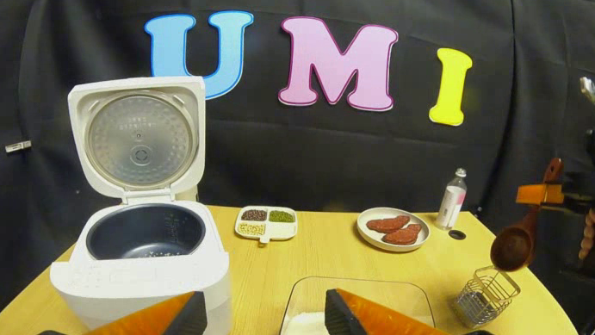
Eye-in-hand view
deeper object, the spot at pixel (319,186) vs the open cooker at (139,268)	The spot at pixel (319,186).
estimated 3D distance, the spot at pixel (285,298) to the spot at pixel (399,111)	670 mm.
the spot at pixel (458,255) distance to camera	574 mm.
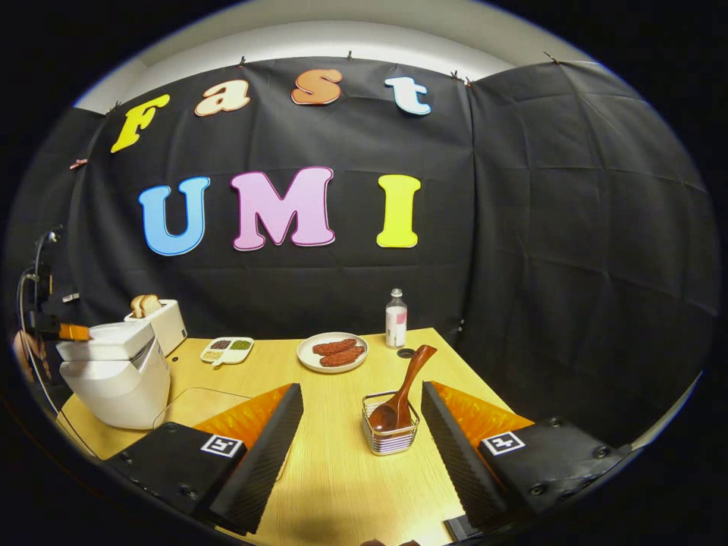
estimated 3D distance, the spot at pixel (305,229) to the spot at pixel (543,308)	889 mm.
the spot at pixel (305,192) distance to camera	769 mm.
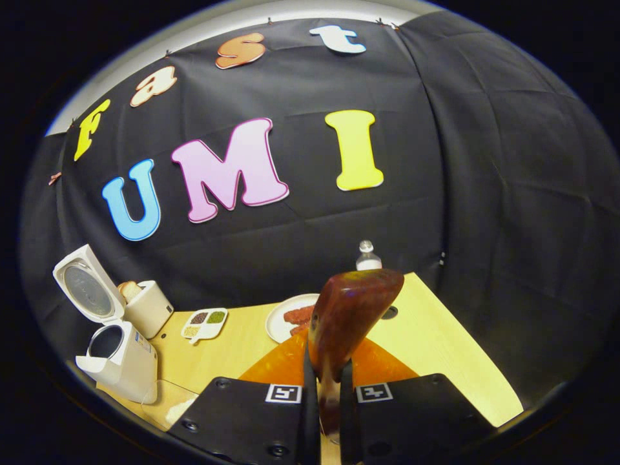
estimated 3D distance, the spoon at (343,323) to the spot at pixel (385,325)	420 mm.
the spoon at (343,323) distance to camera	71 mm.
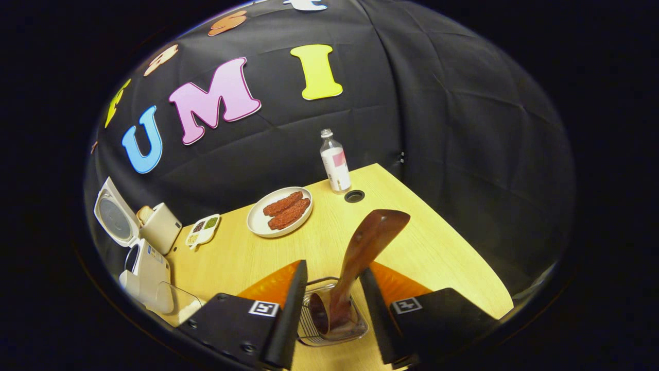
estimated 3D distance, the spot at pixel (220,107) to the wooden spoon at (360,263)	658 mm.
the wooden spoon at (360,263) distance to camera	97 mm.
